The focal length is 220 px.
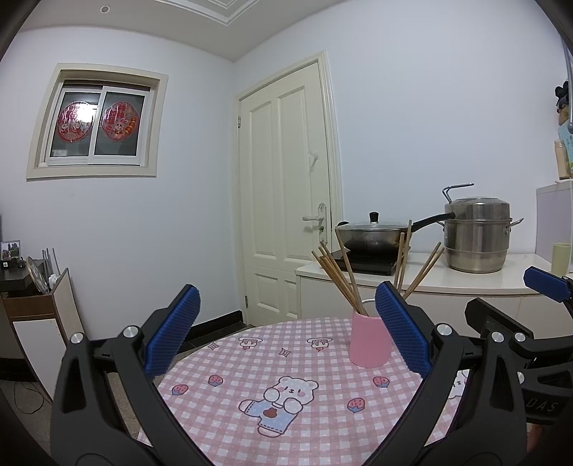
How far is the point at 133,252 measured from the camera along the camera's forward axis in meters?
1.217

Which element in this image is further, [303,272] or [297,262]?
[297,262]

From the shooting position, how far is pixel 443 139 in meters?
0.826

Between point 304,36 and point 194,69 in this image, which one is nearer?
point 304,36

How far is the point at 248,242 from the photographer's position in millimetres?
1756

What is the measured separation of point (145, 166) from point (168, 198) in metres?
0.303

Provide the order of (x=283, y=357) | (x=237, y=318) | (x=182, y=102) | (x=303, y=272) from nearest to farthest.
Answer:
(x=283, y=357) < (x=303, y=272) < (x=182, y=102) < (x=237, y=318)

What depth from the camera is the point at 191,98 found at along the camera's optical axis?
151.7 centimetres

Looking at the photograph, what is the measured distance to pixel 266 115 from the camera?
156.3 centimetres

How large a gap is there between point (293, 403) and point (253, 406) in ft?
0.196

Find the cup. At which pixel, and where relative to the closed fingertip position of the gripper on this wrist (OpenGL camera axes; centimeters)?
(369, 341), offset (13.5, -16.4, -18.3)

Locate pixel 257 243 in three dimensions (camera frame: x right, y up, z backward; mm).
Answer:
(-238, -168, -1687)

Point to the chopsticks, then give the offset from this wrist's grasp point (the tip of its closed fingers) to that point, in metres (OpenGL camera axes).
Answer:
[344,280], offset (0.089, -0.059, -0.209)

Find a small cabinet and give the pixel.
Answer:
[39,308]

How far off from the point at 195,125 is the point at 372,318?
5.903 ft

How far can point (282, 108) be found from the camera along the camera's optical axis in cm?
146.0

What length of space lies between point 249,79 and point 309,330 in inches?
78.26

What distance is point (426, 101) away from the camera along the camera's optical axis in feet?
2.782

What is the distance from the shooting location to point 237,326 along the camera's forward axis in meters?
1.761

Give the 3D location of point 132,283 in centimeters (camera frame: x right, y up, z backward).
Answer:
(-106.3, -41.8, -119.3)
